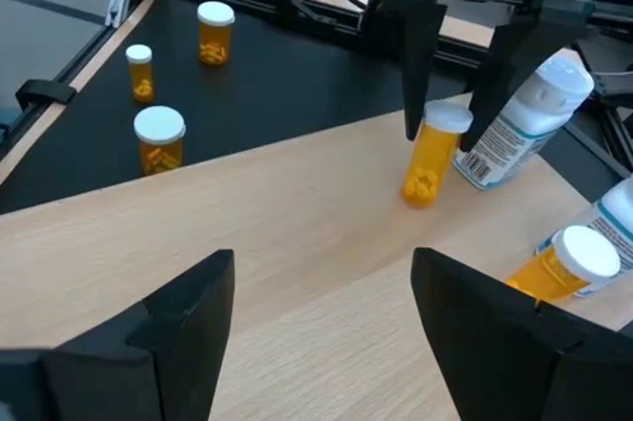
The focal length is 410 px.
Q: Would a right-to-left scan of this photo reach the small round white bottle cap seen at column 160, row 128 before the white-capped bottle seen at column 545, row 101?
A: no
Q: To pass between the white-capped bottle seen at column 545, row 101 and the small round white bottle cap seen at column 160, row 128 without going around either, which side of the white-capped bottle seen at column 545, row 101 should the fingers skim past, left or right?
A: left
